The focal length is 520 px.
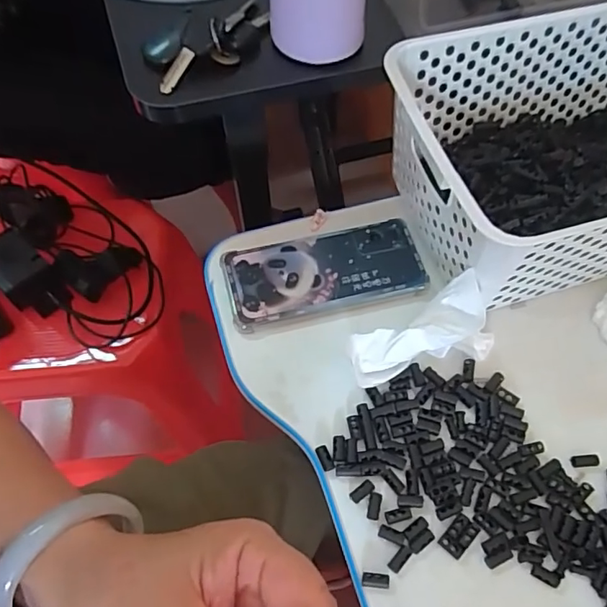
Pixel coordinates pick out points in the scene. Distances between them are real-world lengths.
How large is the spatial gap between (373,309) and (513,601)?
0.801 ft

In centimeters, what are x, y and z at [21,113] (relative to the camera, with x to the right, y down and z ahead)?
(-37.1, -24.0, 77.3)

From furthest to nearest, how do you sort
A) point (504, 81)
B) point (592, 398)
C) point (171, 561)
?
point (504, 81) > point (592, 398) > point (171, 561)

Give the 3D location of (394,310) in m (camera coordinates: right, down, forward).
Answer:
(0.080, 0.011, 0.440)

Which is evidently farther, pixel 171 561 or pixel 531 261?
pixel 531 261

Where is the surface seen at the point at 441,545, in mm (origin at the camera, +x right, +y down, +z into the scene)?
(96, 168, 328)

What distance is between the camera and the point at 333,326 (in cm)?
43.2

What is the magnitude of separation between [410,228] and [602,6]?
246 millimetres

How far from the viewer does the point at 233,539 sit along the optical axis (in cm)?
19.0

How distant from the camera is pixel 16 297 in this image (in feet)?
2.165

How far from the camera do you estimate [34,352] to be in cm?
64.9

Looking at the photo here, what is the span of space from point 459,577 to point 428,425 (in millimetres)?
108

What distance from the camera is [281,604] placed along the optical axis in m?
0.167

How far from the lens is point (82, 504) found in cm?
22.7

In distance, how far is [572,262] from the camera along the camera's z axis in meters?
0.395

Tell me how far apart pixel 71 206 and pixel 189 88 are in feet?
1.272

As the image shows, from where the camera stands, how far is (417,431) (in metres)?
0.372

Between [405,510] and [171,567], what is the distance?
0.674 feet

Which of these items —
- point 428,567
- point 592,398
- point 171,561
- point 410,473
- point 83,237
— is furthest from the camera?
point 83,237

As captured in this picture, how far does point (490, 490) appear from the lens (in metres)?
0.346

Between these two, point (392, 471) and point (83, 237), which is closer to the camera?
point (392, 471)

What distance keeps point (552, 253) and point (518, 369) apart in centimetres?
9.5
